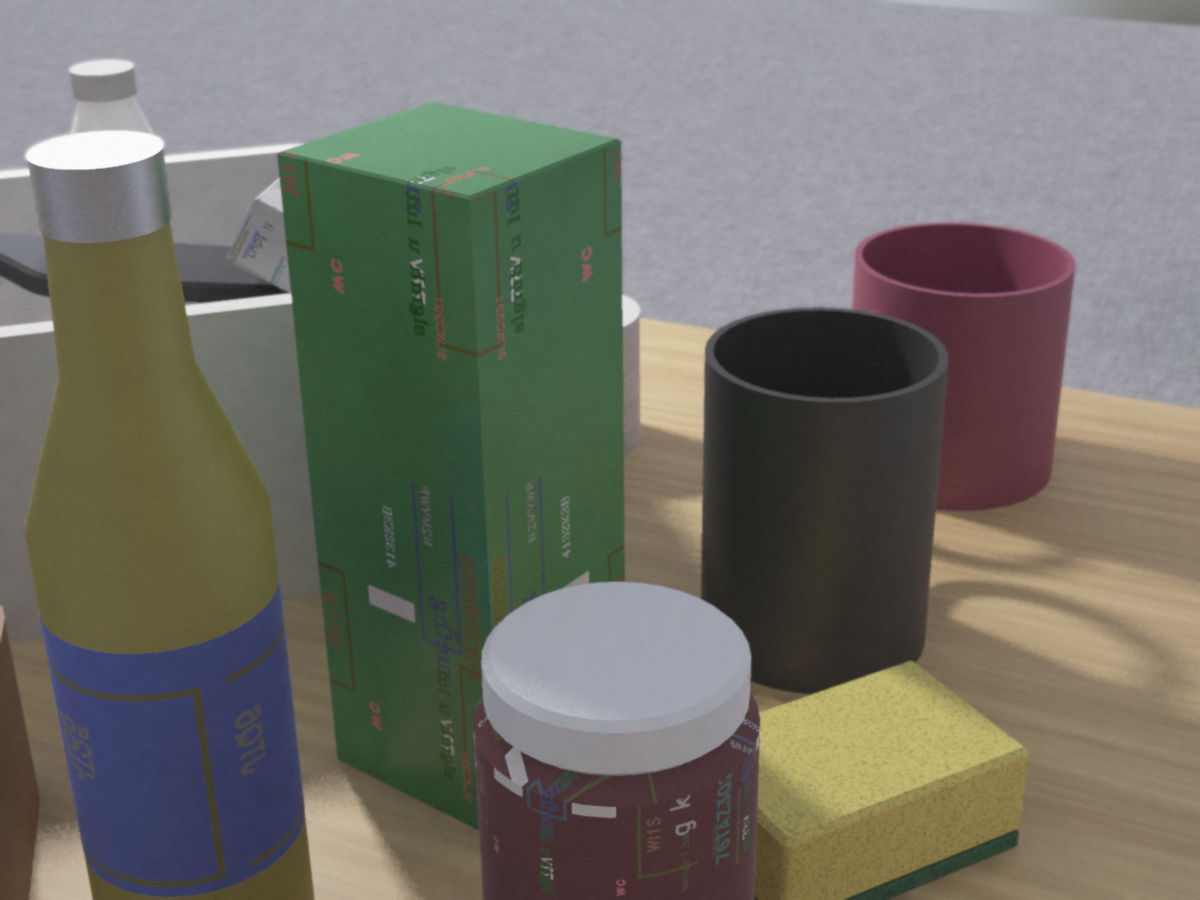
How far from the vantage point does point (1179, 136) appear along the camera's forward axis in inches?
145.09

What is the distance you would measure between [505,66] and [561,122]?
1.799ft

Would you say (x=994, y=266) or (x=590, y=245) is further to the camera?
(x=994, y=266)

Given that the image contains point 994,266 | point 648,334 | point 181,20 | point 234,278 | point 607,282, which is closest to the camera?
point 607,282

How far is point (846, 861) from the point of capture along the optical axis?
48.3 cm

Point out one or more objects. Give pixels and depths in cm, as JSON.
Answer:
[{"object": "mug", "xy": [981, 345], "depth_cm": 68.0}, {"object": "bottle", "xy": [155, 561], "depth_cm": 40.4}]

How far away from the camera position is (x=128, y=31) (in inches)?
186.63

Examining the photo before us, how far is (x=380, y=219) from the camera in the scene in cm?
45.7

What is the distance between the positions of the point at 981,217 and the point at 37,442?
2810 mm

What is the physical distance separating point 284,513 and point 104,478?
9.47 inches

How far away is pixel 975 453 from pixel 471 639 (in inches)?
11.17

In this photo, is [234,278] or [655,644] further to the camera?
[234,278]

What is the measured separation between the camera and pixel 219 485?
16.23 inches

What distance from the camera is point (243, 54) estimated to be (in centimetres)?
447.8

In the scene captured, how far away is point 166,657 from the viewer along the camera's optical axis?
16.33 inches

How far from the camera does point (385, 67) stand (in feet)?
14.210

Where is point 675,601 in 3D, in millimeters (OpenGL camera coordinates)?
(19, -37, -421)

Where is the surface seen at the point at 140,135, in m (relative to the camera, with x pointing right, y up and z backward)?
(-0.107, 0.073, -0.398)
